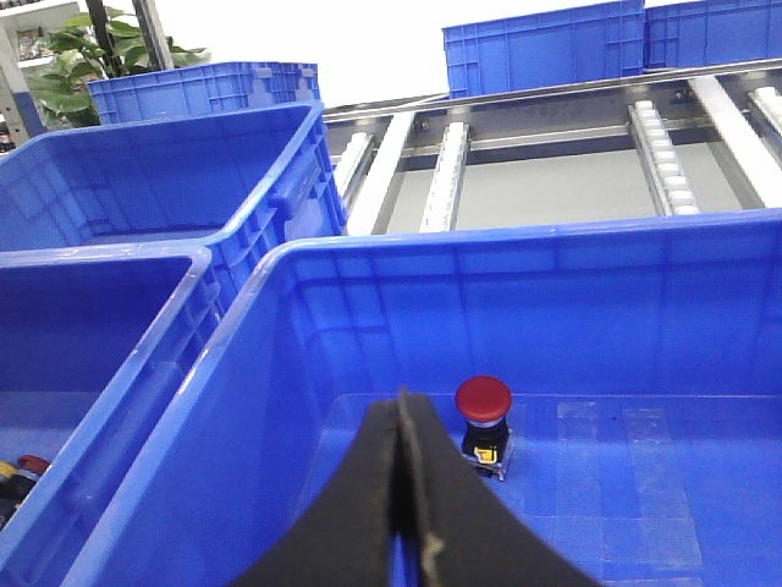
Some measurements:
The red button at (482, 396) has a width of 37 millimetres.
The depth at the blue crate at (584, 43) is 1184 millimetres.
Checking the large blue box at (237, 184) against the red button at (482, 396), the farther from the camera turns out to be the large blue box.
